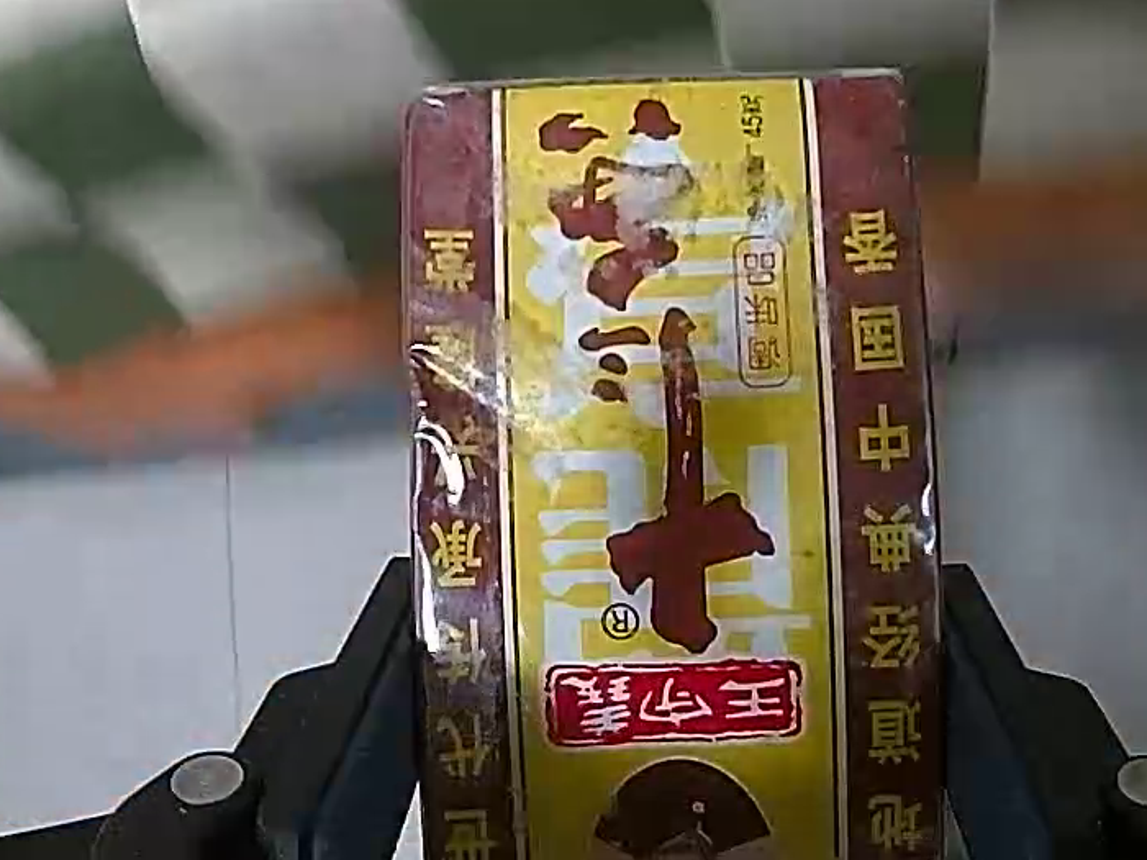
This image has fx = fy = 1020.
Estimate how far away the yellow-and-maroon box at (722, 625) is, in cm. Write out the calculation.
Physical size ≈ 5.6 cm
Edge pixels: (420, 634), (937, 619)
Apparent size = √((937 - 420)² + (634 - 619)²) = 517 px
Distance = focal length × physical size / apparent size = 1020 × 5.6 / 517 = 11.0 cm
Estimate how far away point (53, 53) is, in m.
0.24
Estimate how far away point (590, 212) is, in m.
0.11
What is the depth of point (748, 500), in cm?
10.6
